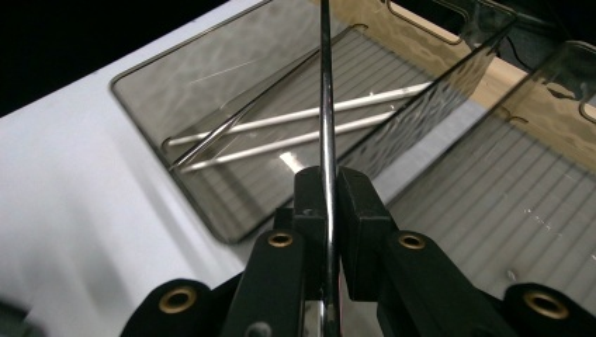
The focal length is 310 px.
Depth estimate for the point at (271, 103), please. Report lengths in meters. Estimated at 0.290 meters.
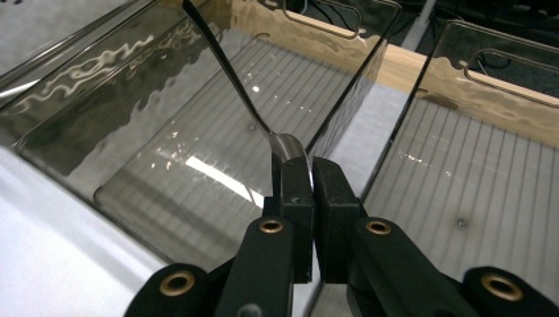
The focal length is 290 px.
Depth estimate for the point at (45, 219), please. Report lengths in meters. Estimated at 0.224 meters.
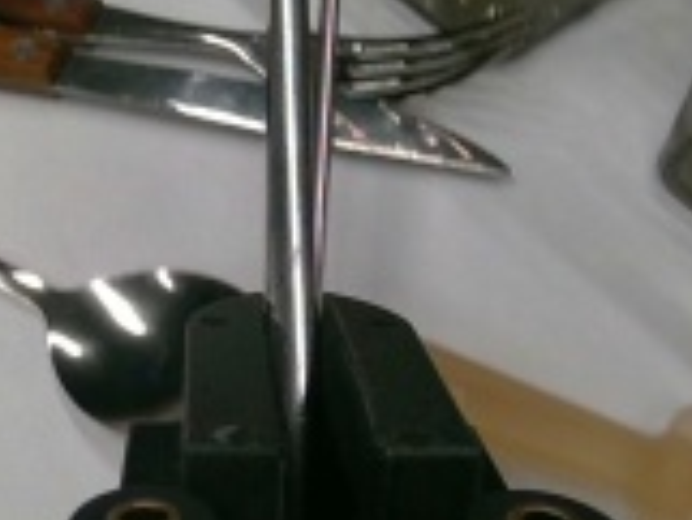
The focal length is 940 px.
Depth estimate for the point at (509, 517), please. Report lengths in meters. Estimated at 0.071 meters.
